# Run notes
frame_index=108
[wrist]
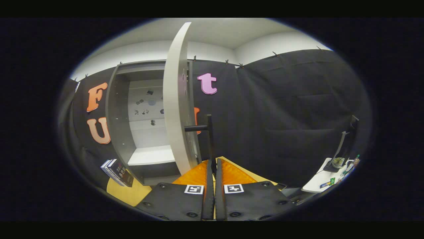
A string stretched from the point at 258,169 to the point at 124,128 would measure 1.417 m.
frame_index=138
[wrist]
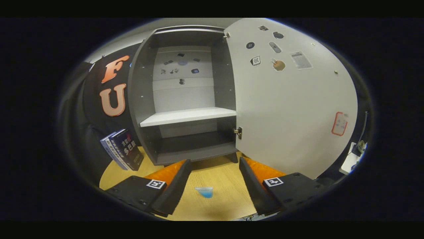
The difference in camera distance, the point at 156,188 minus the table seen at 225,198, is -0.248 m.
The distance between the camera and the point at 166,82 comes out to 0.542 m.
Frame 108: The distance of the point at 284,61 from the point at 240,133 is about 1.129 m.
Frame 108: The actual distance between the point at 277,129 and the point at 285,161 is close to 0.411 m.
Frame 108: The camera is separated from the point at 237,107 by 1.239 m.
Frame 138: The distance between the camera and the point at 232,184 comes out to 0.394 m.
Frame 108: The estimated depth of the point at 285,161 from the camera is 0.911 m.
